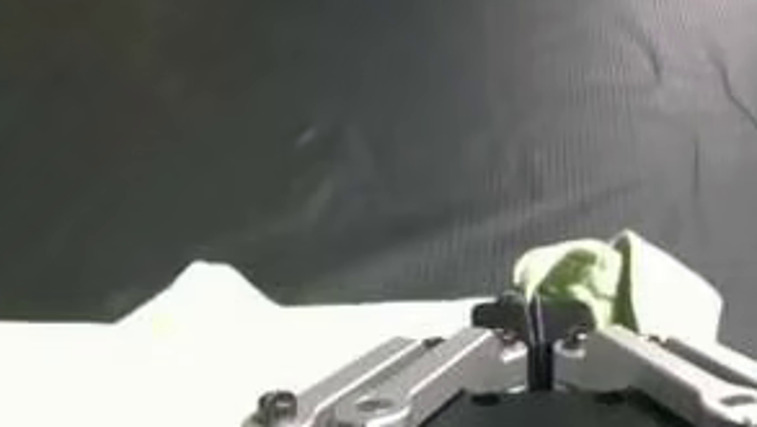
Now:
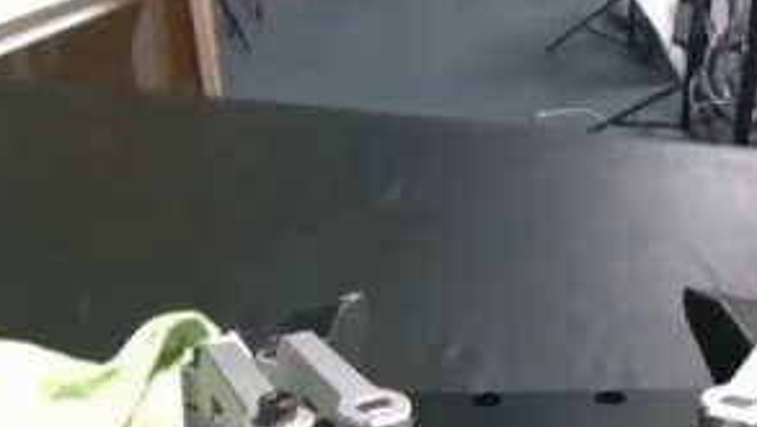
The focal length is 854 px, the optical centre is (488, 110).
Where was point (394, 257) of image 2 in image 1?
[266, 19]
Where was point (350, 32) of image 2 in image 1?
out of view
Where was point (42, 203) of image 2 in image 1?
out of view
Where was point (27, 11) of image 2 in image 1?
out of view
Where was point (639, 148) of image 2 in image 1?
out of view
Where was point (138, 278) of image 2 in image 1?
out of view
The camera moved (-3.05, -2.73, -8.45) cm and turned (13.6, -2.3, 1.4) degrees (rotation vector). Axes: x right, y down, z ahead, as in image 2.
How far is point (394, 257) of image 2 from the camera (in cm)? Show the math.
Same point in image 1: (266, 19)
Lens distortion: small
With the camera's turn undone = (266, 19) rotated by (-13.6, 2.3, -1.4) degrees = (302, 228)
Shift in x = 302 - 394 = -92 px
Pixels from centre = 302 - 488 = -186 px
Depth = (focal length * move right - pixels from centre * move ahead) / shift = (854 * (-3.05) - (-186) * (-8.45)) / (-92) = (-2604.7 - 1571.7) / (-92) = -4176.4 / (-92) = 45.4 cm
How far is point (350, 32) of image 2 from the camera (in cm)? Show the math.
Same point in image 1: out of view, so can't triangulate
Depth by eye: about 373.6 cm
